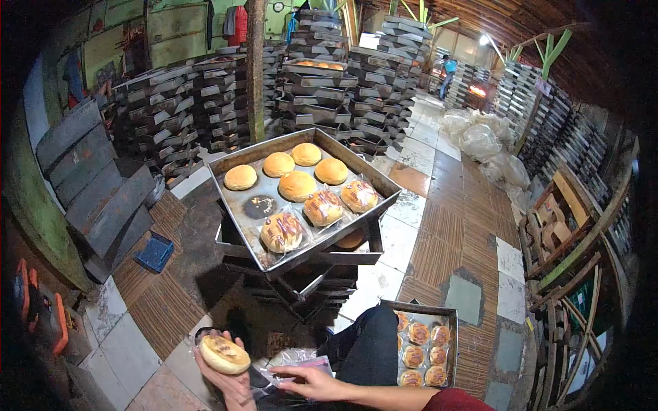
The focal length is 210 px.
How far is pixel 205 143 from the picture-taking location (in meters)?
1.812

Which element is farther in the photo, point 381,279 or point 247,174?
point 381,279

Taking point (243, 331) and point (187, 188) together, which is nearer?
point (243, 331)

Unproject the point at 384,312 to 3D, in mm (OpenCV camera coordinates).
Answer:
(183, 325, 568)

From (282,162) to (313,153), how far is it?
0.111 metres

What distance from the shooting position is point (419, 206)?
1.517m

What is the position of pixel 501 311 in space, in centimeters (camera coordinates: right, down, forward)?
(119.5, 71.0, 89.7)

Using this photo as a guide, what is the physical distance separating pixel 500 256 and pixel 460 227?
0.456m

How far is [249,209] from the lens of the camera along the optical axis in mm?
515

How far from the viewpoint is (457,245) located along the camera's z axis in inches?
50.63

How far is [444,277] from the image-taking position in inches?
43.43

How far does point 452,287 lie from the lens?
1.049 meters

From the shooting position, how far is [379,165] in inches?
70.16

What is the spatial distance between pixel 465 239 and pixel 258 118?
180.1cm

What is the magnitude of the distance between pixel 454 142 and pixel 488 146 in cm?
52.9

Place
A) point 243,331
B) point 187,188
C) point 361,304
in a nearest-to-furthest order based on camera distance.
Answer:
point 243,331 < point 361,304 < point 187,188

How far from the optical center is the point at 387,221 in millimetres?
1361

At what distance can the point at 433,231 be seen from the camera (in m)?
1.347

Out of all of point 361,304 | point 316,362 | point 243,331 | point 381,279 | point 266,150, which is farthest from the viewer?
point 381,279

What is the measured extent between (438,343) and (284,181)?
908 mm

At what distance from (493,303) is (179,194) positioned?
7.856 ft

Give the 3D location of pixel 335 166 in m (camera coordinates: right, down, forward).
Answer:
(0.031, -0.114, 0.600)
